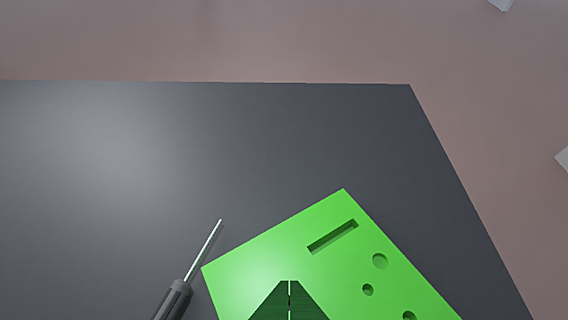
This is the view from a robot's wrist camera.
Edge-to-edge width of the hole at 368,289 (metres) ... 0.010
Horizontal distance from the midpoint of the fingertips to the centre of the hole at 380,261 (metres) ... 0.102
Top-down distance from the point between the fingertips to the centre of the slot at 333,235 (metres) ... 0.086
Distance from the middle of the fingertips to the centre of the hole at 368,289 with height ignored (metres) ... 0.076
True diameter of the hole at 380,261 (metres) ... 0.016
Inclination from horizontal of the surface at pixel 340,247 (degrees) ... 0
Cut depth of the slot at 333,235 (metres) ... 0.015
